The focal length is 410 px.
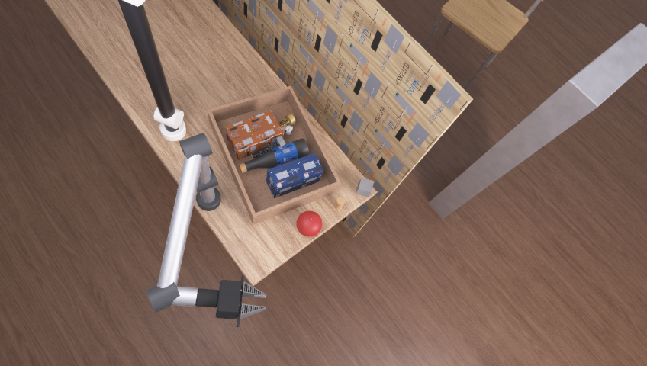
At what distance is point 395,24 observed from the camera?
113.0cm

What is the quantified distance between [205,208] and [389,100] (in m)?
0.677

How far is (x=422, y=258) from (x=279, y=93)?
52.02 inches

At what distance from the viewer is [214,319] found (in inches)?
76.71

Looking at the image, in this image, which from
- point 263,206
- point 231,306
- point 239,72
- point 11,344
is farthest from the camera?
point 11,344

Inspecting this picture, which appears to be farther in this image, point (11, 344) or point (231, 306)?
point (11, 344)

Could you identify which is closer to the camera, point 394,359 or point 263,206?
point 263,206

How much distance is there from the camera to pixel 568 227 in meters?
2.499

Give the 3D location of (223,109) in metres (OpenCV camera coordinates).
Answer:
(-0.330, -0.244, 1.345)

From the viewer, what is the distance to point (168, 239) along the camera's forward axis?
3.049ft

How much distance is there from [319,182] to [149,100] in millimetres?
646

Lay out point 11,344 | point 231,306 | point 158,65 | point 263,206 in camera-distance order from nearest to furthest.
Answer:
1. point 231,306
2. point 158,65
3. point 263,206
4. point 11,344

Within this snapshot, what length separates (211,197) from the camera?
121.2cm

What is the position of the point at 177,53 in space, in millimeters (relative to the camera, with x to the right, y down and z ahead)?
(-533, -472, 1479)

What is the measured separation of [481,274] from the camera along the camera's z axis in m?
2.279

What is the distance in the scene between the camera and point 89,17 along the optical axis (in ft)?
4.846

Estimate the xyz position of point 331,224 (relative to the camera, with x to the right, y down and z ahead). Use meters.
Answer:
(0.026, 0.135, 1.318)

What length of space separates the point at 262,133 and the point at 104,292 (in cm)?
123.4

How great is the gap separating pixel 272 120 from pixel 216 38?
0.467 metres

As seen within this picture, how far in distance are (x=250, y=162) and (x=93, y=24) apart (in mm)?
801

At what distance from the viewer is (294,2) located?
4.745 feet

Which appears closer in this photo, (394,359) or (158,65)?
(158,65)

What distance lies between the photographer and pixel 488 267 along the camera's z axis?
7.554ft
